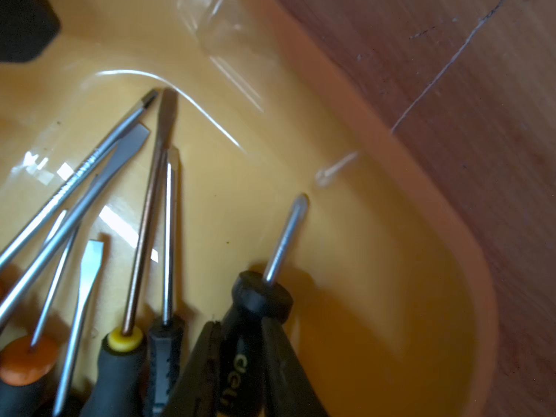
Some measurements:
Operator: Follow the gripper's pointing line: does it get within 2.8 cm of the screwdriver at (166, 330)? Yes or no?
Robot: No.
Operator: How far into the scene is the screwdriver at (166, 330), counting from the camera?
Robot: ~11.8 cm.
